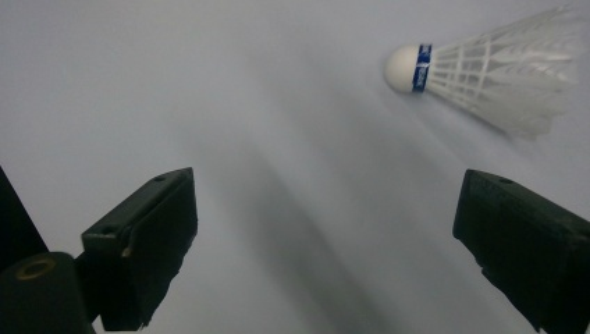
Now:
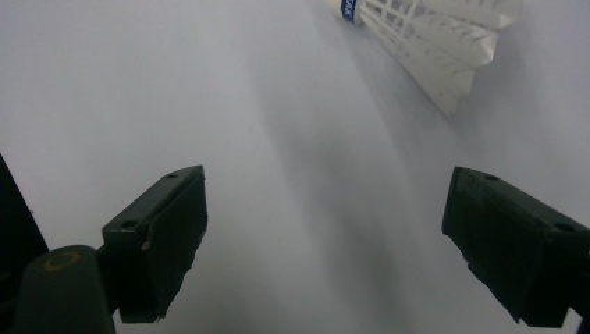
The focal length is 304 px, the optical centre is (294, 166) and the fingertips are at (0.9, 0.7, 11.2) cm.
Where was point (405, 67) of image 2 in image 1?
[479, 116]
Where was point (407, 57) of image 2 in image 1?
[485, 102]
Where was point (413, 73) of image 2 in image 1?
[489, 116]
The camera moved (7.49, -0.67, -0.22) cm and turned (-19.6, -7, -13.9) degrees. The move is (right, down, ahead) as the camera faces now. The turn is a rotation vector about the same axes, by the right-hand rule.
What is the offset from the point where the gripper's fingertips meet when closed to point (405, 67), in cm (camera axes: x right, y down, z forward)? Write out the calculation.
Same point in image 1: (479, 116)
Lens distortion: small
Without the rotation = (479, 116) rotated by (19.6, 7, 13.9) degrees = (580, 52)
Disparity in x = 580 - 405 = 175 px
Pixels from centre = 580 - 294 = 286 px
Depth = (focal length * move right - pixels from centre * move ahead) / disparity = (304 * 7.49 - 286 * (-0.22)) / 175 = (2276.96 - (-62.92)) / 175 = 2339.88 / 175 = 13.4 cm
Right of the camera = (x - centre x) * depth / focal length = (405 - 294) * 13.4 / 304 = 4.9 cm
Down from the camera = (y - centre y) * depth / focal length = (67 - 166) * 13.4 / 304 = -4.4 cm
From the fingertips = (right, down, depth) - fingertips = (4.9, -4.4, 13.4) - (0.9, 0.7, 11.2) = (4.0, -5.1, 2.2) cm
Would closing now pinch that exact spot? no
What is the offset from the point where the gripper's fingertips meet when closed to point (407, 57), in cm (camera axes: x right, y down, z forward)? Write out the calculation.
Same point in image 1: (485, 102)
Lens distortion: small
Without the rotation = (485, 102) rotated by (19.6, 7, 13.9) degrees = (597, 36)
Disparity in x = 597 - 407 = 190 px
Pixels from centre = 597 - 294 = 303 px
Depth = (focal length * move right - pixels from centre * move ahead) / disparity = (304 * 7.49 - 303 * (-0.22)) / 190 = (2276.96 - (-66.66)) / 190 = 2343.62 / 190 = 12.3 cm
Right of the camera = (x - centre x) * depth / focal length = (407 - 294) * 12.3 / 304 = 4.6 cm
Down from the camera = (y - centre y) * depth / focal length = (57 - 166) * 12.3 / 304 = -4.4 cm
From the fingertips = (right, down, depth) - fingertips = (4.6, -4.4, 12.3) - (0.9, 0.7, 11.2) = (3.7, -5.1, 1.1) cm
Would closing now pinch that exact spot? no
